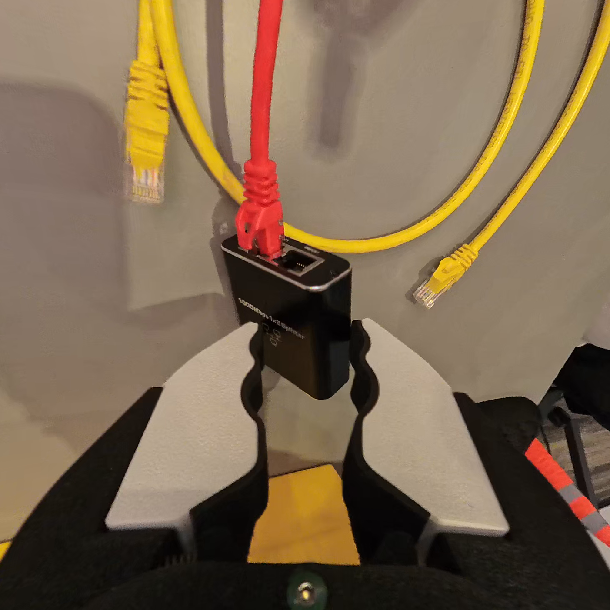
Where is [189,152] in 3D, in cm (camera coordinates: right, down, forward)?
(-4.2, -5.4, 13.8)

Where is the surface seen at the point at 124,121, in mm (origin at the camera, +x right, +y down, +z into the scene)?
(-59, -58, 126)

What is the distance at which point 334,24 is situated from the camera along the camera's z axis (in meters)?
0.14

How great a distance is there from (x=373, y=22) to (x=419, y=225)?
0.08m

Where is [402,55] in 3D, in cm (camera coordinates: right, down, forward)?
(3.8, -9.4, 14.9)

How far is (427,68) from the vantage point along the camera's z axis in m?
0.15

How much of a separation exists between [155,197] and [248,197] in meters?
0.03

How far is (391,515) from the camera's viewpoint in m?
0.06

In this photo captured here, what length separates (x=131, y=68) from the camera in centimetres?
11.7

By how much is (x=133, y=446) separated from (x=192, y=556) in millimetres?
26

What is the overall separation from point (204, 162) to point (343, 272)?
0.07 m

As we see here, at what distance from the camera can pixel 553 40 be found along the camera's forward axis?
0.17 m

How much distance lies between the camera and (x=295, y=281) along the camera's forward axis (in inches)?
4.67

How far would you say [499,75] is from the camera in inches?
6.56

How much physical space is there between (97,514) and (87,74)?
127 mm

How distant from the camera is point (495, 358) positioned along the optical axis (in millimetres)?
264

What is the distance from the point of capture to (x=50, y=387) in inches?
6.12

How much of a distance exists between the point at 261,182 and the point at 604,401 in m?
0.71
